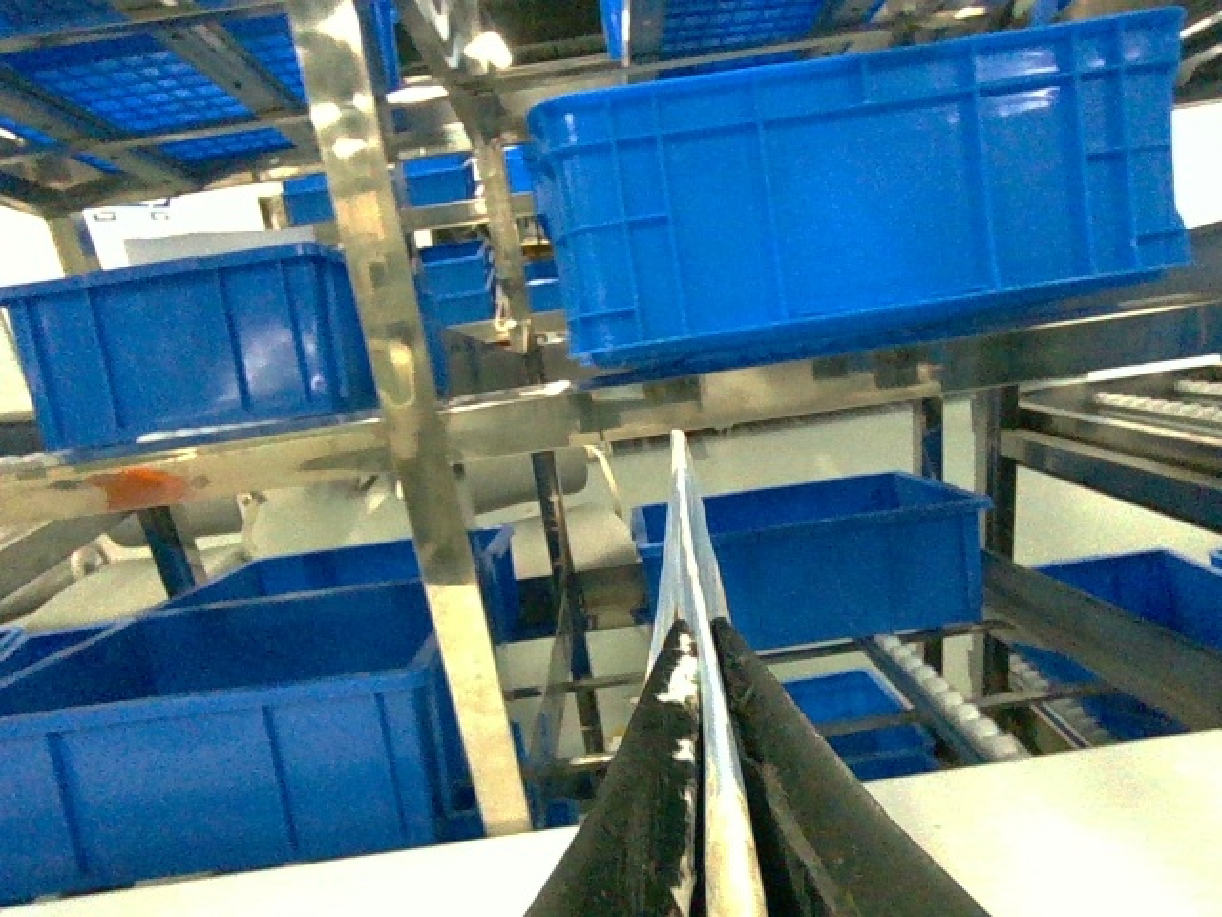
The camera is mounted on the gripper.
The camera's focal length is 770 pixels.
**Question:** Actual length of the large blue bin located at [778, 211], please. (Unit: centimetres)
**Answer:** about 39.9 centimetres

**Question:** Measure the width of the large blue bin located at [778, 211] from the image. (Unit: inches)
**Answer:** about 6.8 inches

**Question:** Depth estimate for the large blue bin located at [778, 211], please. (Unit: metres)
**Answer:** about 0.485 metres

